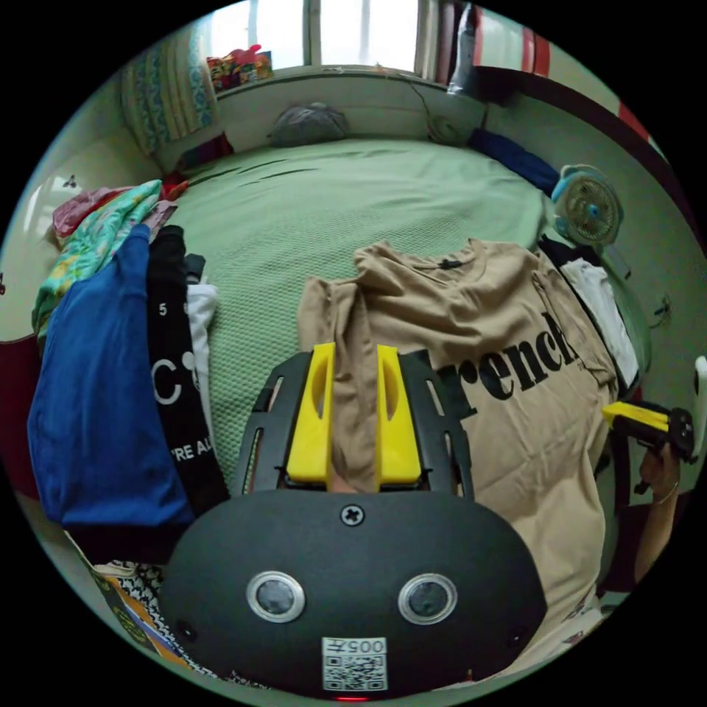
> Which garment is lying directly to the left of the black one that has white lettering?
A blue garment is lying next to it on the left.
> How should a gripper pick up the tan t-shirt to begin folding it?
Pinch the fabric gently at a sleeve or edge and lift it slowly so that it doesn't bunch up.
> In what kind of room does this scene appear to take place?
A bedroom with a window
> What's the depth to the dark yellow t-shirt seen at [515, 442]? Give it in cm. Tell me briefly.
Depth: 18.5 centimeters.
